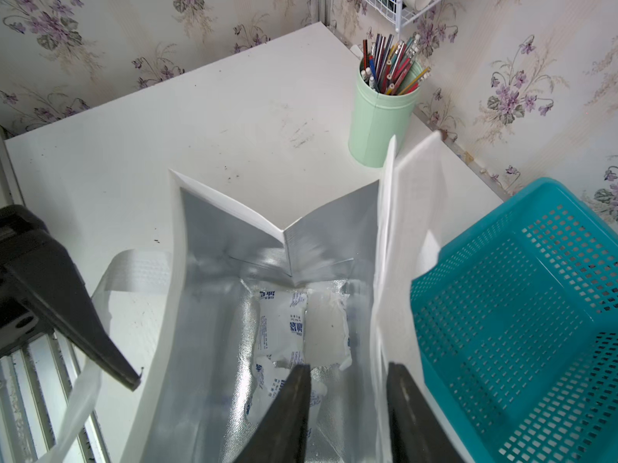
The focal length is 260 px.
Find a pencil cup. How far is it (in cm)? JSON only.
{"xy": [382, 111], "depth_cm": 40.3}
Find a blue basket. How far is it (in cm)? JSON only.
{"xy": [557, 333], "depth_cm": 41.9}
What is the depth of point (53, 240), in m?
0.133
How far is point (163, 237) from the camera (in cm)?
42.7
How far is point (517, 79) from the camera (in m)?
0.441
